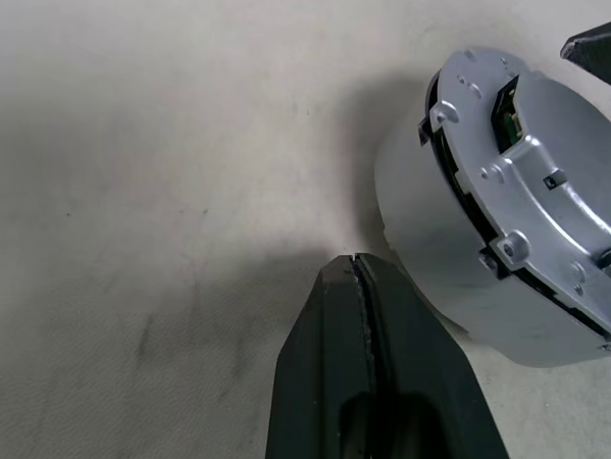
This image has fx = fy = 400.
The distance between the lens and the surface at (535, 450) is 105 mm.
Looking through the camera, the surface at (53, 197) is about 93 mm away.
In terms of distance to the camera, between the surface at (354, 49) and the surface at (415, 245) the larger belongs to the surface at (354, 49).
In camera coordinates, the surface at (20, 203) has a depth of 90 mm.
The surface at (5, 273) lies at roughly 84 mm from the camera.
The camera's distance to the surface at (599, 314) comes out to 80 mm.
